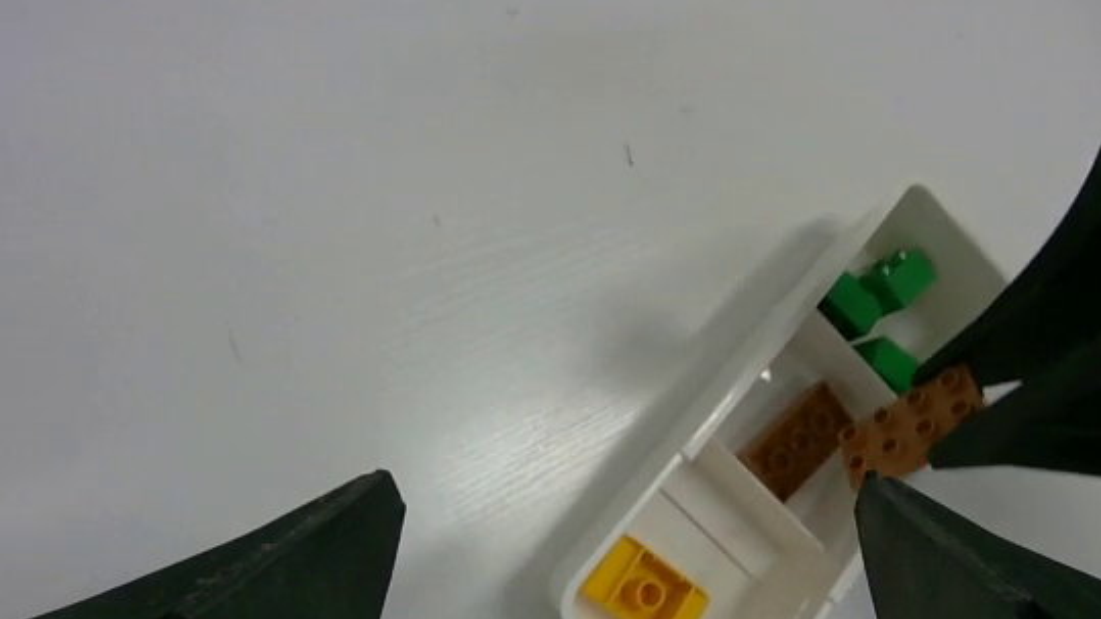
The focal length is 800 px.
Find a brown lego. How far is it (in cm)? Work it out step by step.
Pixel: (801, 440)
Endpoints: (779, 418), (823, 463)
Size in pixels = √((823 − 779)² + (463 − 418)²) = 63 px
Real size ≈ 3.3 cm
Distance = focal length × real size ÷ size in pixels = 800 × 3.3 ÷ 63 = 41.9 cm
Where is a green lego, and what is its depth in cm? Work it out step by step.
Pixel: (901, 276)
Endpoints: (885, 258), (916, 299)
Size in pixels = √((916 − 885)² + (299 − 258)²) = 51 px
Real size ≈ 2.7 cm
Distance = focal length × real size ÷ size in pixels = 800 × 2.7 ÷ 51 = 42.4 cm
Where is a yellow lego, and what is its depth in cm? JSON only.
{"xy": [634, 583], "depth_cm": 35.2}
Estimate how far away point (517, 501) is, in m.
0.359
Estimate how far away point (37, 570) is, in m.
0.287
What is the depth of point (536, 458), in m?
0.366
